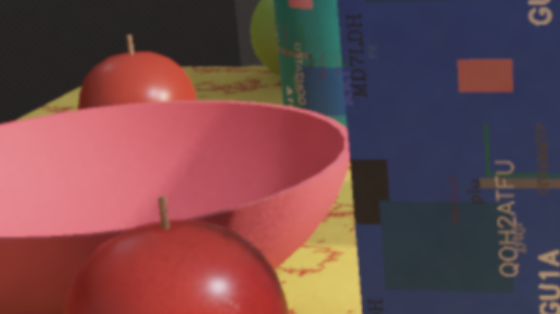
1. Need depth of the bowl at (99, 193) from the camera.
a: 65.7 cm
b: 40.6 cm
a
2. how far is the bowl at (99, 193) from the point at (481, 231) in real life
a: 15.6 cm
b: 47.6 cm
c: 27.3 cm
c
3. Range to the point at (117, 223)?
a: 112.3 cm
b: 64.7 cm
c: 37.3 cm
b
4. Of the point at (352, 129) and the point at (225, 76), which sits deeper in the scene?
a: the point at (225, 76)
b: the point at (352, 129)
a
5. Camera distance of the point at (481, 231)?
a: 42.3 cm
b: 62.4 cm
a
